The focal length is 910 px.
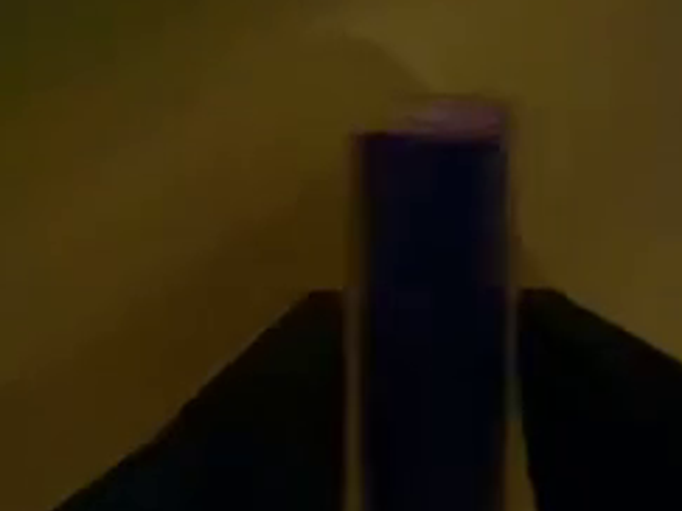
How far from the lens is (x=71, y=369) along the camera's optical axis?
126 millimetres

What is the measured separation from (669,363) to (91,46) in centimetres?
8.7

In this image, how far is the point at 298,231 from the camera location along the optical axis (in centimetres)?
13.1

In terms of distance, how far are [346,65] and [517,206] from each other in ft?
0.109

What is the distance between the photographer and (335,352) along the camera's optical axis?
88mm

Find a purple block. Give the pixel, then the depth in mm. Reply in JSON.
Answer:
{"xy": [425, 332], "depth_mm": 97}

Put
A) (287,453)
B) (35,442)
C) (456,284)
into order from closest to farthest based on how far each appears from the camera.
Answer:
1. (287,453)
2. (456,284)
3. (35,442)

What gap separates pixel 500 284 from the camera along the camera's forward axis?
9.8cm

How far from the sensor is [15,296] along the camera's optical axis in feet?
0.409

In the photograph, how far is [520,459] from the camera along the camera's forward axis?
0.118 metres

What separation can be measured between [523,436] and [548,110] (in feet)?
0.189

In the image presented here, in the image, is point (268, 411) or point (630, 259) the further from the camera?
point (630, 259)

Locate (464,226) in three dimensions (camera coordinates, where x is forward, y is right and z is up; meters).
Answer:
(0.095, 0.013, 0.003)

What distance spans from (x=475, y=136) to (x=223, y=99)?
1.93 inches

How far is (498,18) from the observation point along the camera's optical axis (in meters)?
0.139

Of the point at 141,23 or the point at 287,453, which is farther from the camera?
the point at 141,23

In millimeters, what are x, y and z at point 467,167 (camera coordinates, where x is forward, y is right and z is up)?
(94, 13, 9)

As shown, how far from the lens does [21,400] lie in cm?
12.4
